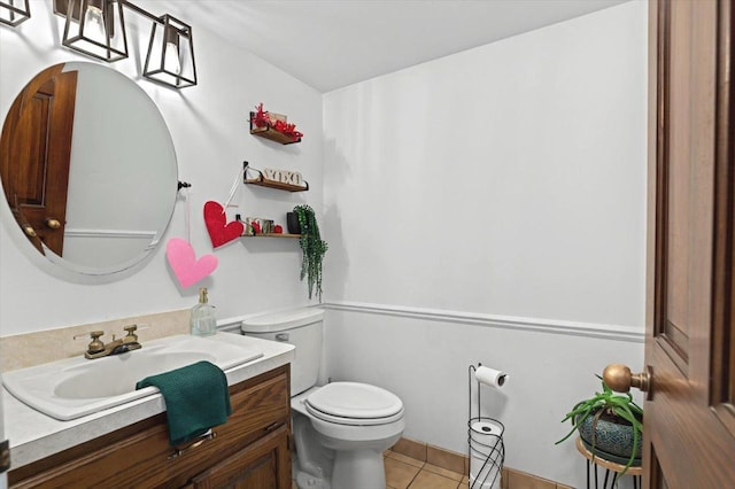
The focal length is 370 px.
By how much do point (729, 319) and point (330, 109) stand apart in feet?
7.96

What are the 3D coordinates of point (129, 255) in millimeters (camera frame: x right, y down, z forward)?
(-932, 43, 1459)

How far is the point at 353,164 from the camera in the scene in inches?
93.4

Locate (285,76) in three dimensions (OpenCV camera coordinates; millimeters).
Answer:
(-490, -1004, 2227)

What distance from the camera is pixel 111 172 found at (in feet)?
4.66

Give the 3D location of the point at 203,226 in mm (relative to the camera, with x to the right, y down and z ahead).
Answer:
(-767, -83, 1749)

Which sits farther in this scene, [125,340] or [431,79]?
[431,79]

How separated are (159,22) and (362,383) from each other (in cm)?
198

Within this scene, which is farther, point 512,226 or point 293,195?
point 293,195

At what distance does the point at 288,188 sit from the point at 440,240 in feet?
2.98

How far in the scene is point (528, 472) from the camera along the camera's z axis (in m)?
1.83

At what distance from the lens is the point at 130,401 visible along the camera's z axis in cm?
94

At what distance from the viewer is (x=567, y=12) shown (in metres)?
1.68

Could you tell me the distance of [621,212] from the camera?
1626 mm

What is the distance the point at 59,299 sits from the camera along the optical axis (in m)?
1.27

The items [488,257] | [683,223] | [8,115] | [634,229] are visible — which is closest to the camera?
[683,223]

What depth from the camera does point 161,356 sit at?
137 cm

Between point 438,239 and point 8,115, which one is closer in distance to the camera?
point 8,115

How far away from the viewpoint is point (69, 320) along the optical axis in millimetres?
1296

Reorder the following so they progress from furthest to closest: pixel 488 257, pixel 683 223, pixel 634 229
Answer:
pixel 488 257 → pixel 634 229 → pixel 683 223

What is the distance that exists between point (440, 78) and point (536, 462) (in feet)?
6.67

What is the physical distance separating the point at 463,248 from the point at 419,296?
38 cm

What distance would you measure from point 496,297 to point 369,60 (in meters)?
1.47
